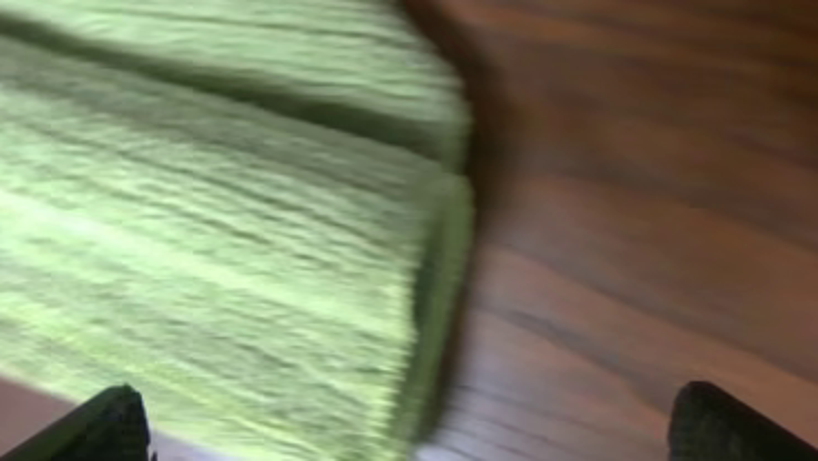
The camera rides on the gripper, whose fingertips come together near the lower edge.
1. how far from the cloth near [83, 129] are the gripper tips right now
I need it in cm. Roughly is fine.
11
